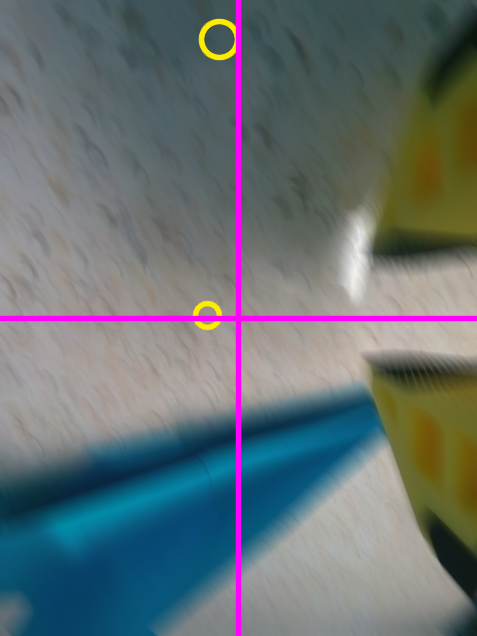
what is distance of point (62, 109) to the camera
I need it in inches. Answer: 3.0 inches.
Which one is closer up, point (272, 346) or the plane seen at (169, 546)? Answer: Point (272, 346).
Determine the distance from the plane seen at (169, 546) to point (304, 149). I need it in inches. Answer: 5.9 inches.
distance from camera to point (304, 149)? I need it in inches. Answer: 3.5 inches.
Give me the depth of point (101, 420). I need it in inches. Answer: 5.2 inches.
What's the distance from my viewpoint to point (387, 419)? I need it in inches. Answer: 3.1 inches.
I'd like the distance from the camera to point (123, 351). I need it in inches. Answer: 4.6 inches.
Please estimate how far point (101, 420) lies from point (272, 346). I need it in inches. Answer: 2.5 inches.
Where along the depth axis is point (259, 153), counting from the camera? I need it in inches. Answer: 3.5 inches.
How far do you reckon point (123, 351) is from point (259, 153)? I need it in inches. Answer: 2.7 inches.
